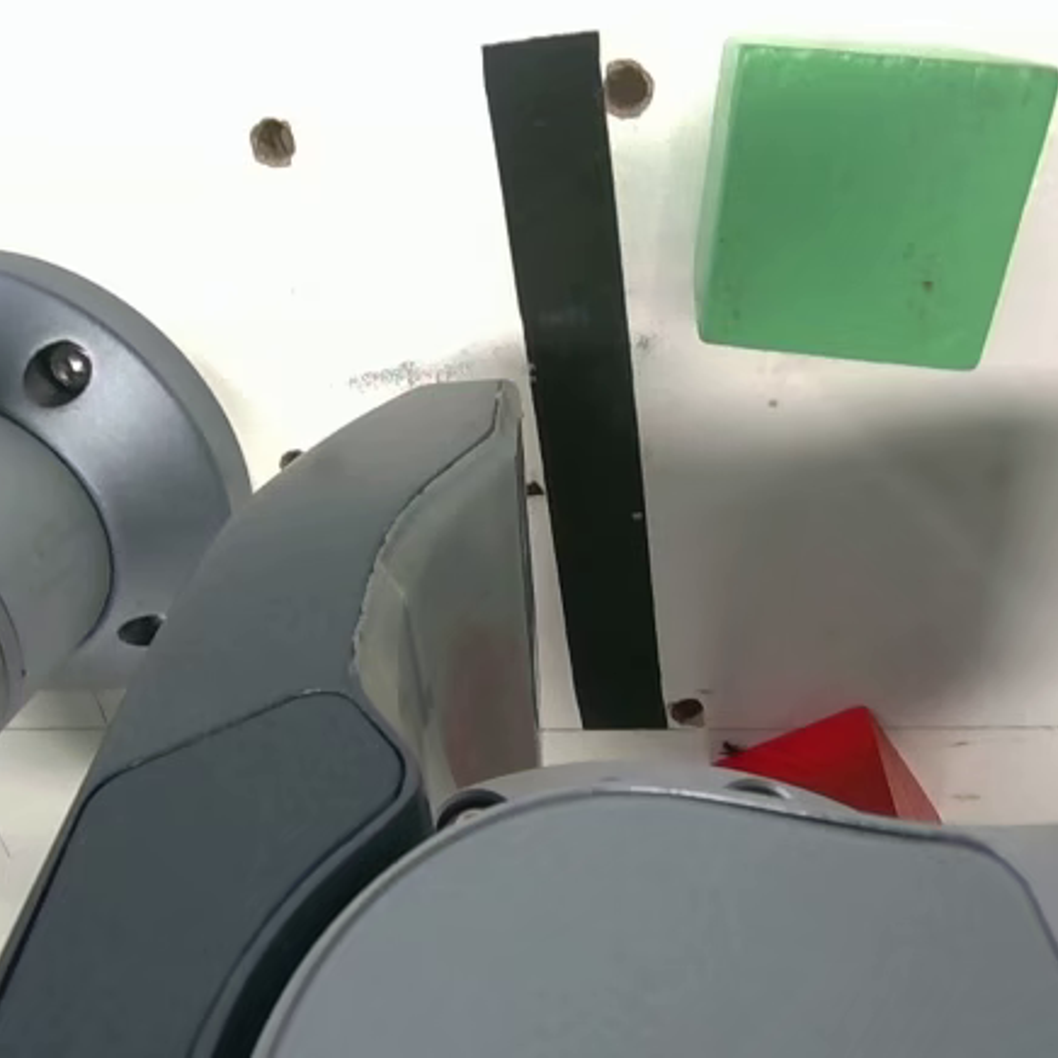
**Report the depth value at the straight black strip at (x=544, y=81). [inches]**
6.4 inches.

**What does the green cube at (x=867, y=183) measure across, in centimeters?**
4.1 centimeters.

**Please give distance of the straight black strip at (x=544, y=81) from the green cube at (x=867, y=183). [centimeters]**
6.3 centimeters.

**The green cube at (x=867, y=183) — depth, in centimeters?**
12.4 centimeters.

